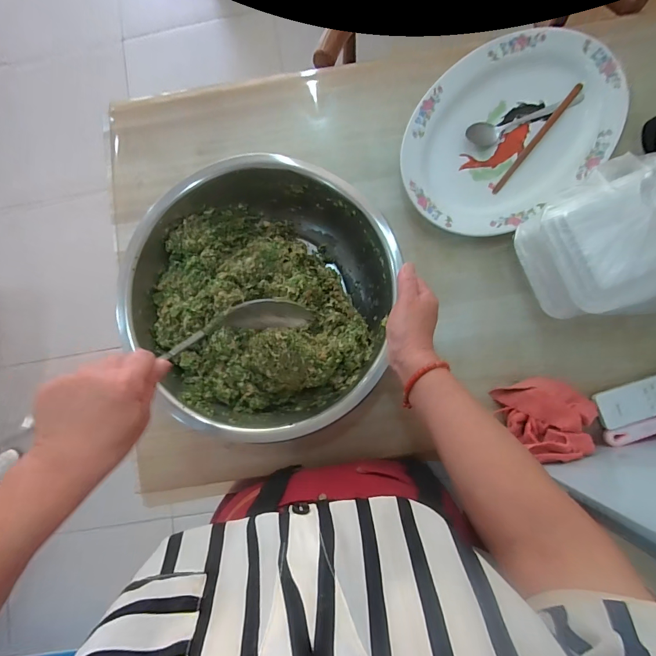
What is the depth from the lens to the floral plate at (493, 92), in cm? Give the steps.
Edge pixels: (411, 202), (612, 51)
Physical span across the line of sight ~ 35.8 cm
Apparent span = sqrt((612 - 411)**2 + (202 - 51)**2) = 251 px
Focal length ~ 380 px
Distance = focal length * physical span / apparent span = 380 * 35.8 / 251 = 54.2 cm
